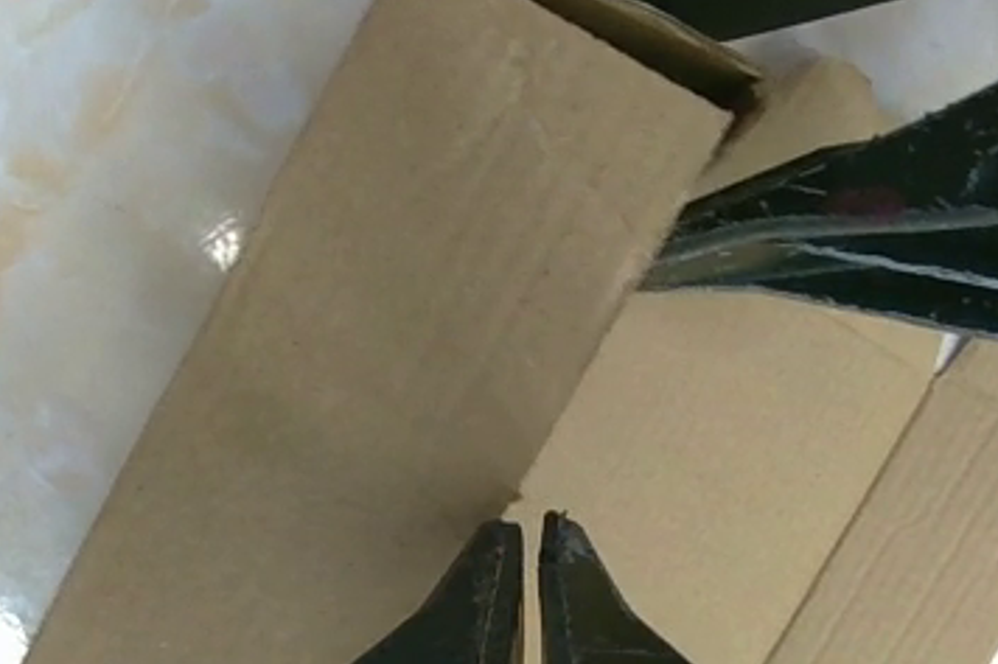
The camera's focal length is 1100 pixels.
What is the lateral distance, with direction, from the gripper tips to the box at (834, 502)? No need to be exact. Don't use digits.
Three inches to the right.
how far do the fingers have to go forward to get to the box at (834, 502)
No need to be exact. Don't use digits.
Three inches.
